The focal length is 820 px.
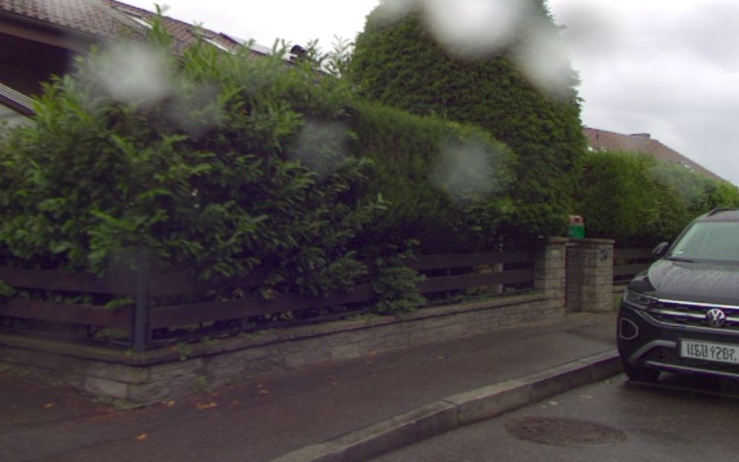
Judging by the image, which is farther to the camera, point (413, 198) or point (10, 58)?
point (10, 58)

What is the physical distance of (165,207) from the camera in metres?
5.55

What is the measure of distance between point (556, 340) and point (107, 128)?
17.0ft

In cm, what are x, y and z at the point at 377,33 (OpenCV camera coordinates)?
(8, -238, 1028)

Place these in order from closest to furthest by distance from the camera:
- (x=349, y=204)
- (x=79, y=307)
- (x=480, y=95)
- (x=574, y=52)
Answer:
(x=79, y=307) < (x=349, y=204) < (x=480, y=95) < (x=574, y=52)

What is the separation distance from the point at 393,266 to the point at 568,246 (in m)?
5.30

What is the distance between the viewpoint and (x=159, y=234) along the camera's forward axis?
579 cm

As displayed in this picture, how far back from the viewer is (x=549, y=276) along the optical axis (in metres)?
10.7

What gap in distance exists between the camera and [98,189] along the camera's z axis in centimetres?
560

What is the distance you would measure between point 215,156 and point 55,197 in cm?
122

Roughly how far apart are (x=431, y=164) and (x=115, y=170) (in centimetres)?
358

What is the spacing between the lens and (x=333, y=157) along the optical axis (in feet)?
23.6

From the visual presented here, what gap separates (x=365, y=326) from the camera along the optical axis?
25.0 feet

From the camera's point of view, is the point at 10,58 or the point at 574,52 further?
the point at 10,58

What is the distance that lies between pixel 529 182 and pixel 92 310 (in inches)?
218

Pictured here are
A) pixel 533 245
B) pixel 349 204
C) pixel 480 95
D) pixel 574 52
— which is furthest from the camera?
pixel 574 52

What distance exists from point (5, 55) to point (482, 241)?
8149 mm

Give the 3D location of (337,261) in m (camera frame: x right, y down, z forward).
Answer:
(-0.29, 0.25, 7.18)

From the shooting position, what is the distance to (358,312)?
7742 mm

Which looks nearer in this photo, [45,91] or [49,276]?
[45,91]

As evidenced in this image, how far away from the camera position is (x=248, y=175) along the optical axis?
6063 mm

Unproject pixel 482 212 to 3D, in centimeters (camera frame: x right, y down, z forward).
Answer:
(117, -19, 901)

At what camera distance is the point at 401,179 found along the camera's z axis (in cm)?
784
